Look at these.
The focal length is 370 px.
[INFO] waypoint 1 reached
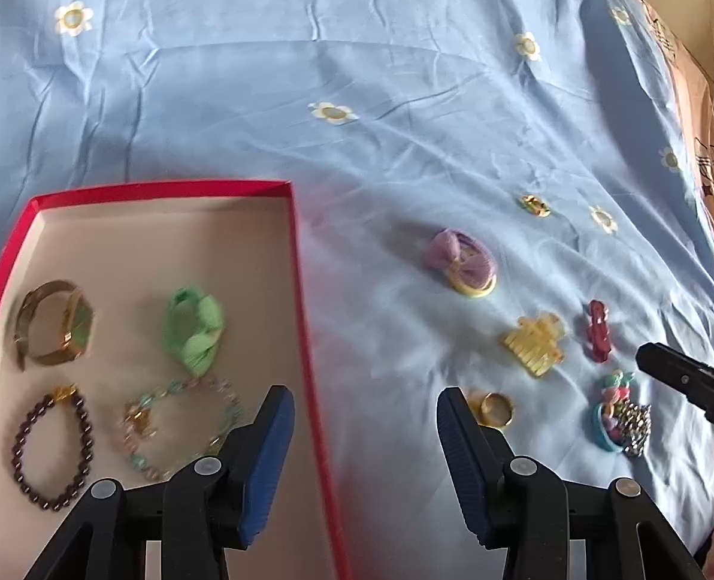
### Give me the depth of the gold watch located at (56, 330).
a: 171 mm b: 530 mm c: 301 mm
a

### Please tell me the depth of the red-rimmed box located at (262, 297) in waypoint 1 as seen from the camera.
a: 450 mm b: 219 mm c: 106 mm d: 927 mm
b

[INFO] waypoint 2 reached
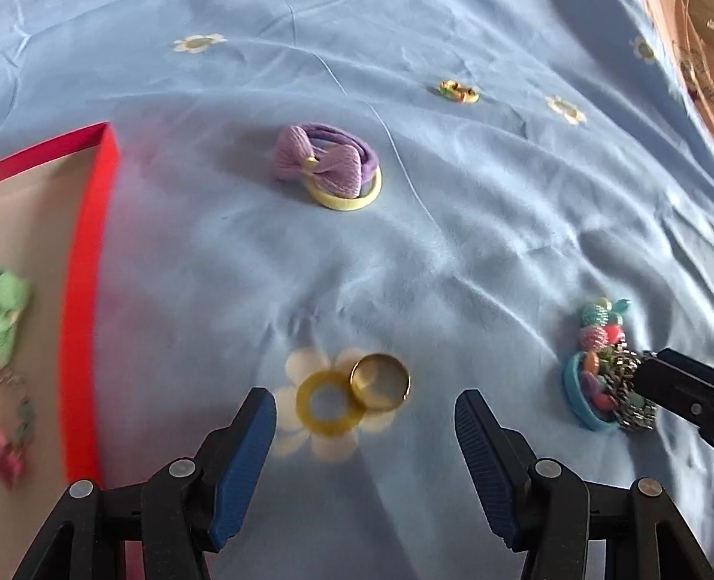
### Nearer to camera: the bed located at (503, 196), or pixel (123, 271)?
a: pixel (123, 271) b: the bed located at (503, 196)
a

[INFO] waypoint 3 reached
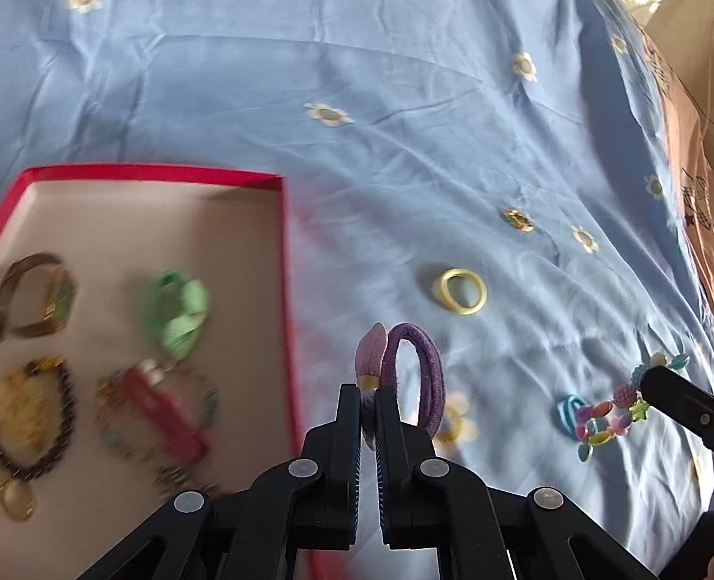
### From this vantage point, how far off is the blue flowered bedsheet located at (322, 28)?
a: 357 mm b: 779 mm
a

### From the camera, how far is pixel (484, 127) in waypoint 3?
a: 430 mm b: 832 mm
a

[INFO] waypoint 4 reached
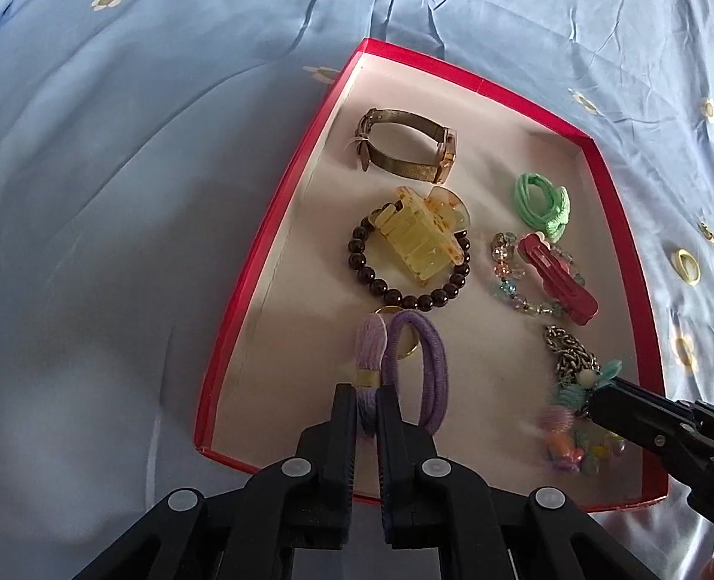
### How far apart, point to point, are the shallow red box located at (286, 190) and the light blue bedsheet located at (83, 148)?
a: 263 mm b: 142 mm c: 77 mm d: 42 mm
b

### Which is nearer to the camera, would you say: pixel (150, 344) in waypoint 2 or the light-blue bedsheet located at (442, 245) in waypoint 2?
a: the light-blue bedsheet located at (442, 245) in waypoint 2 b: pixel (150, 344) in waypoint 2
b

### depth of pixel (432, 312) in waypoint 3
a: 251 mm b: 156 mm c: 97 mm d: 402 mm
a

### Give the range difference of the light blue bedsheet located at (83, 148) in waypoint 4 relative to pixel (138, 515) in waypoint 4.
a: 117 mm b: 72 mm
b

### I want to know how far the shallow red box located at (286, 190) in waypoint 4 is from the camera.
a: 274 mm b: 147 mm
b

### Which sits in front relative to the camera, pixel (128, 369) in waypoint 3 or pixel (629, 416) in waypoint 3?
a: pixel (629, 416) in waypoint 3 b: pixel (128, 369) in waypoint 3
a

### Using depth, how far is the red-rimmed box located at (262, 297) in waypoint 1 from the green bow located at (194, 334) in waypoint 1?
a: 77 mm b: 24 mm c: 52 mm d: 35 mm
c

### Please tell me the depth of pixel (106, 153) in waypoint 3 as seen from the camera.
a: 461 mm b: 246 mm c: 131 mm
b

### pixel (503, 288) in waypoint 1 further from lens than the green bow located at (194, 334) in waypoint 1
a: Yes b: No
a

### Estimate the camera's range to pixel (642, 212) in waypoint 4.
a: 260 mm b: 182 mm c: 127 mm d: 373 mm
a

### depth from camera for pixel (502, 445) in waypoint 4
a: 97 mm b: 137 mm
b

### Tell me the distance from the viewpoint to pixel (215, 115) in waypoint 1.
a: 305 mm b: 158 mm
a

